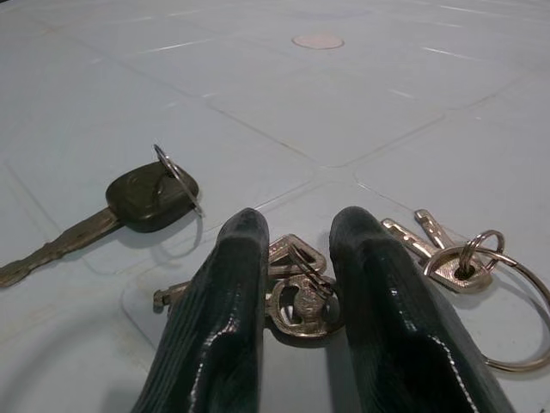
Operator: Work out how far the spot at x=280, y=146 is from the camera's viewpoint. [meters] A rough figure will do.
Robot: 0.19 meters.
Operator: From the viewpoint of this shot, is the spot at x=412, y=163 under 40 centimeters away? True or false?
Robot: True.
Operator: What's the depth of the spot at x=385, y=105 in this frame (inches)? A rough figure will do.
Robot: 9 inches.
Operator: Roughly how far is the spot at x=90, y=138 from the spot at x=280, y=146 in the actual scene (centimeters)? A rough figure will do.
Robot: 10 centimeters.
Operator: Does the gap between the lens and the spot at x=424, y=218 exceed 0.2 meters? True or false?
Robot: False.
